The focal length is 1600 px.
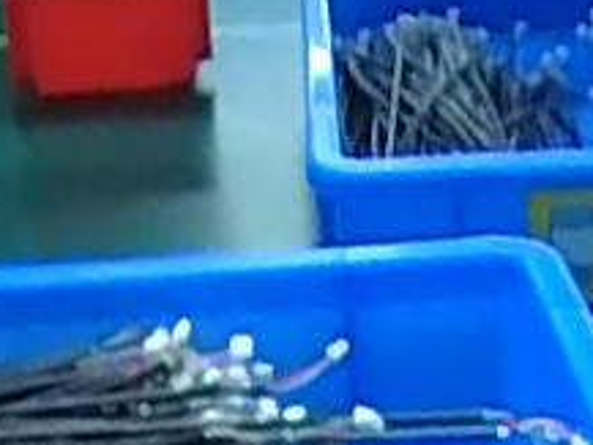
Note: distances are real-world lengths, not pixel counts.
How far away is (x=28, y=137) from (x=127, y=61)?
8.1cm

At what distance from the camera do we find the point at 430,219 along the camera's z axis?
2.188ft

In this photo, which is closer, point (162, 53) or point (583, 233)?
point (583, 233)

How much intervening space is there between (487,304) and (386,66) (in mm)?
428

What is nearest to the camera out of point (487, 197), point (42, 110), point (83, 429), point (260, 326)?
point (83, 429)

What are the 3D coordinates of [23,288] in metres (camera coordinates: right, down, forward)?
(-0.093, 0.022, 0.542)

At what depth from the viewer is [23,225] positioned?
1.051 m

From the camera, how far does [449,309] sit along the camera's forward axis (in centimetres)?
55.2

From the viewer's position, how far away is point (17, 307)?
0.542m

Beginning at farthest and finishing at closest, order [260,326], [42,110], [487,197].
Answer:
[42,110] > [487,197] > [260,326]

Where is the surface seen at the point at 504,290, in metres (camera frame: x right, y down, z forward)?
(0.071, 0.023, 0.550)

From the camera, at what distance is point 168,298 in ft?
1.784

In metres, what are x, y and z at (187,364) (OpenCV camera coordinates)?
(-0.035, 0.045, 0.505)

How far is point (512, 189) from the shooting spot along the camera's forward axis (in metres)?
0.640

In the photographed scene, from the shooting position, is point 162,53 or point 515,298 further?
point 162,53

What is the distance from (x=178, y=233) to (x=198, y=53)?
0.172 meters

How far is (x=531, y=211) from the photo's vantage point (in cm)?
66.1

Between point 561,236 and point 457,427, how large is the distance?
204 millimetres

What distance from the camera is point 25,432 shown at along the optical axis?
18.03 inches

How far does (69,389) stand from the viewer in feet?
1.591

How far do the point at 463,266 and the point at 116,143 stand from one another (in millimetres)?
478

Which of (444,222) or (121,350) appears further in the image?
(444,222)

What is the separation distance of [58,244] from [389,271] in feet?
1.689
